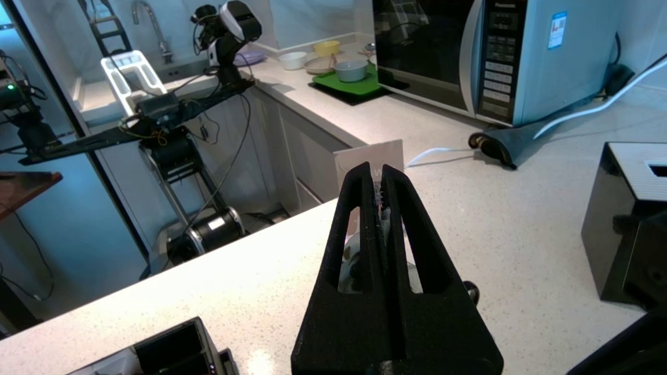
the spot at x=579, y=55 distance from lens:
31 in
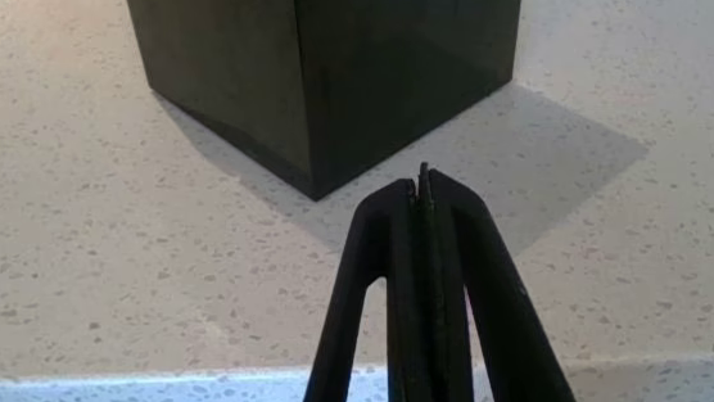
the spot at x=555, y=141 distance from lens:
14 in
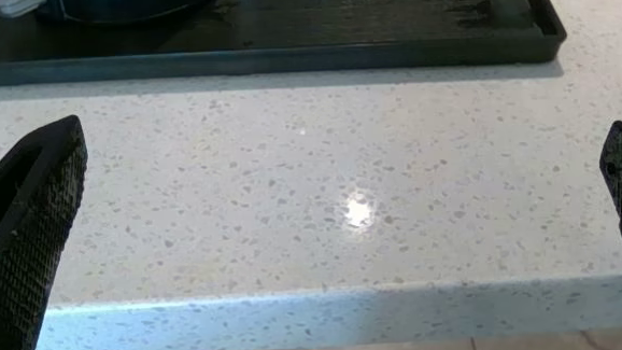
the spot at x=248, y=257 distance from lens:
11 in
